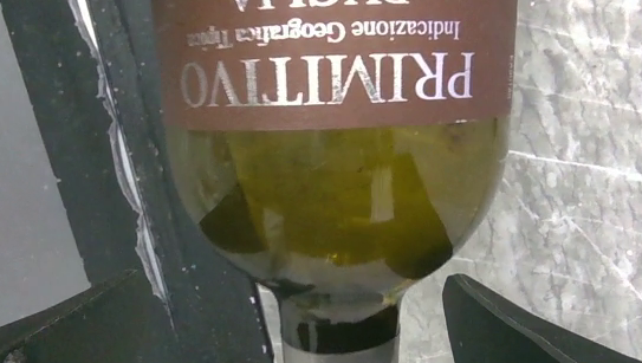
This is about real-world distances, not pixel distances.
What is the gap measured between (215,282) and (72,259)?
0.342 feet

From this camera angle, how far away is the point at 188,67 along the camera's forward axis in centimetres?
8.8

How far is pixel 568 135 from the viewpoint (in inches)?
13.01

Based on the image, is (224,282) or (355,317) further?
(224,282)

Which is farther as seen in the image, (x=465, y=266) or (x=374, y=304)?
(x=465, y=266)

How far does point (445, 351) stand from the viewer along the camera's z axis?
1.176ft

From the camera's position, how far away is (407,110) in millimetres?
84

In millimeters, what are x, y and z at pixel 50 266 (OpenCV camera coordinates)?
(-195, 61, 360)

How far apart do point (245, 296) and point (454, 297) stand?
244 mm

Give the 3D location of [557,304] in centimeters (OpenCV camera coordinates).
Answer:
(16.2, 8.5, 34.9)

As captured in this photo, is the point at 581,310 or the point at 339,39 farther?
the point at 581,310

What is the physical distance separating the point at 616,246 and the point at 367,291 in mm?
308

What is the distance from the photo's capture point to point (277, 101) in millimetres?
82

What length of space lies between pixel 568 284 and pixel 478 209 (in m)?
0.29

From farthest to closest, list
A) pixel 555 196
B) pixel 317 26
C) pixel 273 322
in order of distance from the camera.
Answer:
pixel 273 322, pixel 555 196, pixel 317 26

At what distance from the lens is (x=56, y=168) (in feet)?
1.14

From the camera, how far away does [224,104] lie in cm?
8.5

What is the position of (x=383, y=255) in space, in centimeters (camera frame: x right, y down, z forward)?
(1.1, 1.3, 9.1)

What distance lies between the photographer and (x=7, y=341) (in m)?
0.09

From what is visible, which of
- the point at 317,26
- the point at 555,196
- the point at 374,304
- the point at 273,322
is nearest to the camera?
the point at 317,26

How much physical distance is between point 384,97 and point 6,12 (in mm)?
340

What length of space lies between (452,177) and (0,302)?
0.39 meters

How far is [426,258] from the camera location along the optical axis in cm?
9.7
